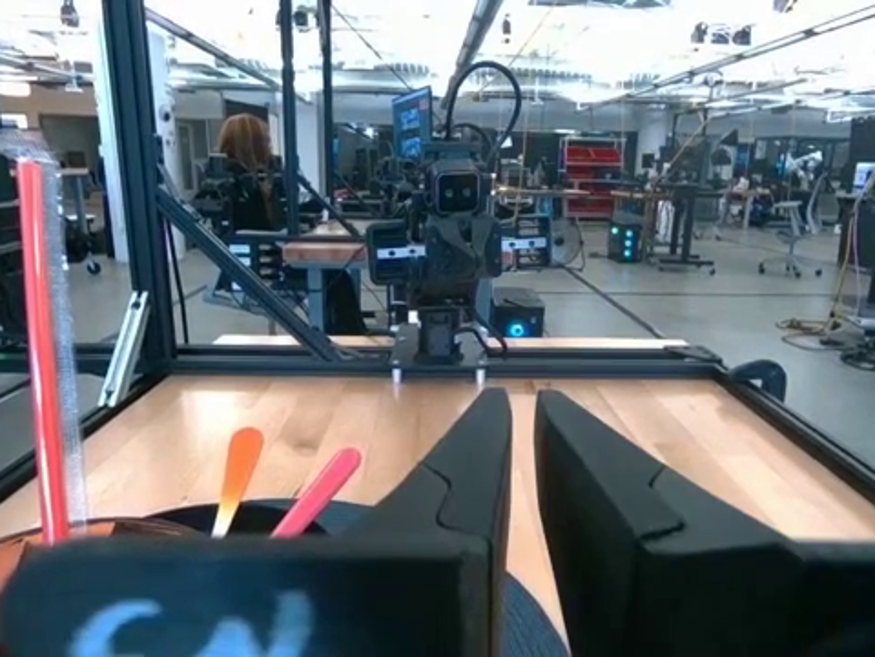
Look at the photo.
[INFO] the red straw at 30,170 horizontal side vs hand: Left.
[INFO] the red straw at 30,170 vertical alignment error from the tool axis, hand camera: Up by 4.0 cm.
[INFO] the red straw at 30,170 z distance from camera: 15.0 cm.
